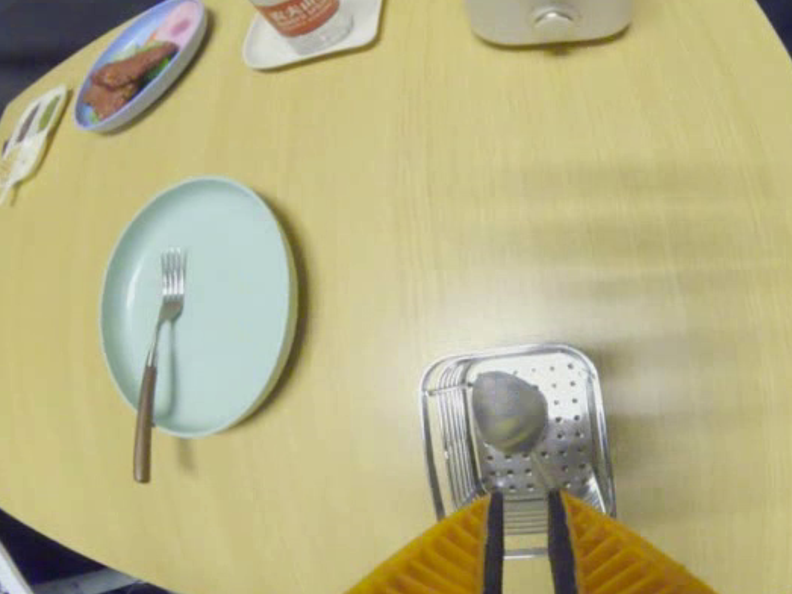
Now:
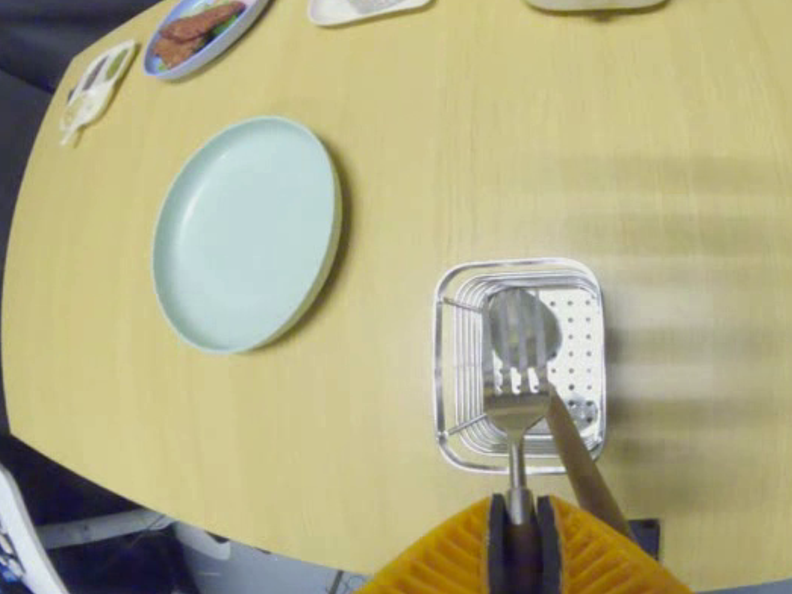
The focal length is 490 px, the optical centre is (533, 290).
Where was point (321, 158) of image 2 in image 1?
[269, 222]
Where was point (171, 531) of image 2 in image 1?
[161, 591]
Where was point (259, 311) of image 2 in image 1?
[221, 392]
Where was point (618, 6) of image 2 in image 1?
[576, 38]
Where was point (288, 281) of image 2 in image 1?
[249, 361]
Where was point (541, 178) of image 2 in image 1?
[506, 230]
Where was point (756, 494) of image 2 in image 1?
[755, 527]
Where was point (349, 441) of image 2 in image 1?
[335, 515]
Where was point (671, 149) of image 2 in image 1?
[640, 191]
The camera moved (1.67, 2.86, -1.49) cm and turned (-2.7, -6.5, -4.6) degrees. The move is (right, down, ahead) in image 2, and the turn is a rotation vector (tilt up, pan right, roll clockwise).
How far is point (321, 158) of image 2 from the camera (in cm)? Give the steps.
In image 1: (269, 222)
Lens distortion: too large to triangulate
Depth ~ 33.2 cm
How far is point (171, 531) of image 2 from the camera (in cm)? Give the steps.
In image 1: (161, 591)
Lens distortion: too large to triangulate
Depth ~ 113.6 cm
